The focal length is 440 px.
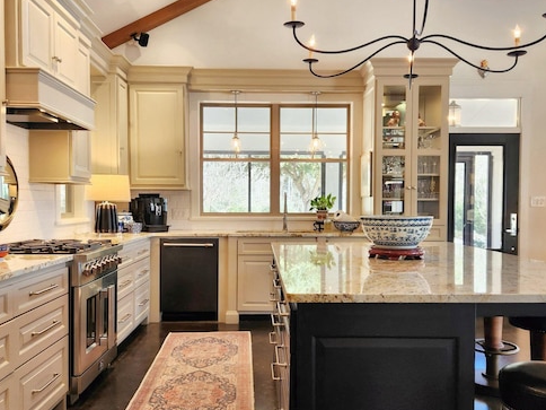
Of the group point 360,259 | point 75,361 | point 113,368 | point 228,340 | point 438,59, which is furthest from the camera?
point 438,59

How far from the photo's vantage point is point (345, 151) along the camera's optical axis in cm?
532

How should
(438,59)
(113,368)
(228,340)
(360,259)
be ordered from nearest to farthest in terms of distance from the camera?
1. (360,259)
2. (113,368)
3. (228,340)
4. (438,59)

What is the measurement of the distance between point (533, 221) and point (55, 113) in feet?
16.6

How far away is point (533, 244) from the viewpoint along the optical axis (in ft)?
17.0

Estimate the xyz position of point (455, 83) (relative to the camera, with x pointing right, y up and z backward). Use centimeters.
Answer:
(207, 139, -515)

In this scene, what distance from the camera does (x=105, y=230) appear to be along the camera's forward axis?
4.04 meters

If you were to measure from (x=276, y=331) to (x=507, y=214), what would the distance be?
385 centimetres

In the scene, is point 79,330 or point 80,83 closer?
point 79,330

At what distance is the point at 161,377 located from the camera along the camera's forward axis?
2.98m

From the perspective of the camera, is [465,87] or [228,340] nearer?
[228,340]

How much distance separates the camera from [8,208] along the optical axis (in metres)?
2.89

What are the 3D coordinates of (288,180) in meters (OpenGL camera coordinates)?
(0.18, 0.29, -5.29)

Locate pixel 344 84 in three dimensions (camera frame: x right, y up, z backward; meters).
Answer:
(0.81, 1.37, -5.10)

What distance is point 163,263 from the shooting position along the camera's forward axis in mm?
4476

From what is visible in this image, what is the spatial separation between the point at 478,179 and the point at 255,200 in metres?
2.58

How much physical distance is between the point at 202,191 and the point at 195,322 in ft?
5.08

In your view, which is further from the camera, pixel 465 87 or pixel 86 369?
pixel 465 87

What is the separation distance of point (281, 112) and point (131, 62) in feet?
5.89

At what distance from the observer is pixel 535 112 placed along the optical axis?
5.19m

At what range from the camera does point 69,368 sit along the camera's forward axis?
8.39 ft

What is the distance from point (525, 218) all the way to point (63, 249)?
4.85 meters

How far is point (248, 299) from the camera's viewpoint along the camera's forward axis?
455 cm
